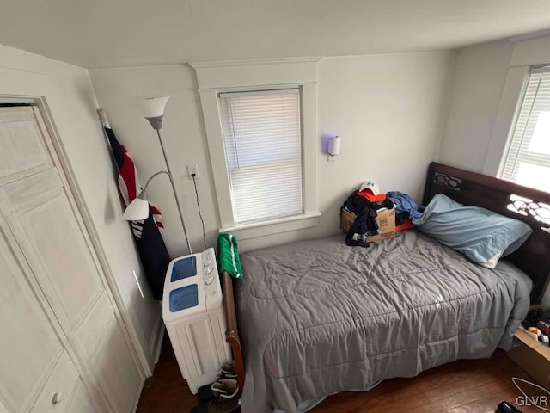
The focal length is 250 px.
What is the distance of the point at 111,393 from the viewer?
138 centimetres

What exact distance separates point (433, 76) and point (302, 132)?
4.36ft

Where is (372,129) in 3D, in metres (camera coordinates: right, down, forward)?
(0.90, -0.71, 2.30)

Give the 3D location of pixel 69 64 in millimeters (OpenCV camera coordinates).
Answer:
(-1149, -789, 1394)

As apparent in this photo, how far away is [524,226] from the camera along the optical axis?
1.75 metres

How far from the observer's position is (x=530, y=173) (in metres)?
1.83

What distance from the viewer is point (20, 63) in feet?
3.26

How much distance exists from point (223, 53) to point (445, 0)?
1.17 metres

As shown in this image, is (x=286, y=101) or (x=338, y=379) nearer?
(x=338, y=379)

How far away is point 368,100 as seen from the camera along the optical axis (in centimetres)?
219

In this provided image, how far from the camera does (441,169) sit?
246 cm

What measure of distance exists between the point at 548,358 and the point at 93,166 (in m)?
2.97

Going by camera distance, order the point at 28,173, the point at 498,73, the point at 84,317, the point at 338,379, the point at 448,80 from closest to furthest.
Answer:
the point at 28,173, the point at 84,317, the point at 338,379, the point at 498,73, the point at 448,80

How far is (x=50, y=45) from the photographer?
1.01m

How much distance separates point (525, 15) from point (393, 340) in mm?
1836

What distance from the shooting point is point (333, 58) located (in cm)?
201

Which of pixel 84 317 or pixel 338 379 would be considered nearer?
pixel 84 317

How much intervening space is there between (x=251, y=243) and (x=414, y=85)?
2.08m

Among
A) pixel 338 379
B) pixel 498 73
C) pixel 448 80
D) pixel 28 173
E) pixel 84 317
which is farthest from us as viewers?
pixel 448 80

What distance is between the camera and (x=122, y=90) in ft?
5.58

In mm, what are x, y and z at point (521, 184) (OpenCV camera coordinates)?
(1821, -162, 1846)

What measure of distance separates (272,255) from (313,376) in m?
0.95

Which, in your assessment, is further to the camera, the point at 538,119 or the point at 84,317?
the point at 538,119
